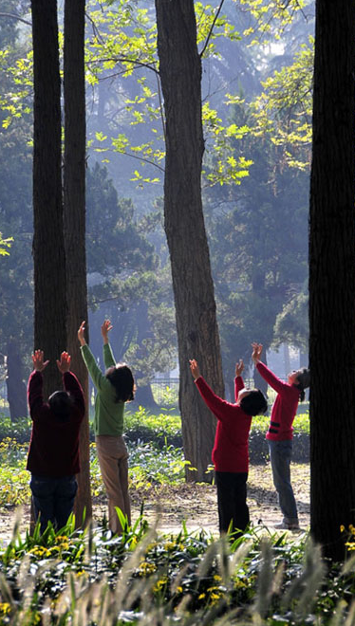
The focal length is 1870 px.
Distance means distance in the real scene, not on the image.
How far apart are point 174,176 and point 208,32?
380 centimetres

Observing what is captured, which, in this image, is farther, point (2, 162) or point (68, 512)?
point (2, 162)

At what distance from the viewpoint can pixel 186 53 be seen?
29.3 m

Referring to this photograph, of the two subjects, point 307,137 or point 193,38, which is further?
point 307,137

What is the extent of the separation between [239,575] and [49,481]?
440cm

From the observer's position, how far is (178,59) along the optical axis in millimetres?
29389

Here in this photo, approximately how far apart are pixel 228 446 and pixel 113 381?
1.29 m

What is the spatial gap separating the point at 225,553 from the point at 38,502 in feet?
21.6

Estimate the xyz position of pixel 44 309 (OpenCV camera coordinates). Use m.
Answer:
(-1.10, -0.03, 15.40)

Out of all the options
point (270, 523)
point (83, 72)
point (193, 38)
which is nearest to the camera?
point (83, 72)

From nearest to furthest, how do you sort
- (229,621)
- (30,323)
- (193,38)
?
(229,621), (193,38), (30,323)

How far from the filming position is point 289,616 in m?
8.53

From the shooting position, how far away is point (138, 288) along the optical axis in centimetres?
7647

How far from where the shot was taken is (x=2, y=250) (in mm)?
39685

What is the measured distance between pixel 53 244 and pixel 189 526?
7325mm

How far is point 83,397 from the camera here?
14526mm

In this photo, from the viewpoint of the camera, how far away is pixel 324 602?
365 inches

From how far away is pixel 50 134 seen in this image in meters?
15.7

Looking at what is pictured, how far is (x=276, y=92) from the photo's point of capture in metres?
42.8

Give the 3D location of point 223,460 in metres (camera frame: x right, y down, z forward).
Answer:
(0.39, 1.25, 15.86)

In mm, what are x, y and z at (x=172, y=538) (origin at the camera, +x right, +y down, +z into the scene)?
(-32, 1370, 11378)

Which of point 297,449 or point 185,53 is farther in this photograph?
point 297,449

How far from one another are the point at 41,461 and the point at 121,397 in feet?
8.66
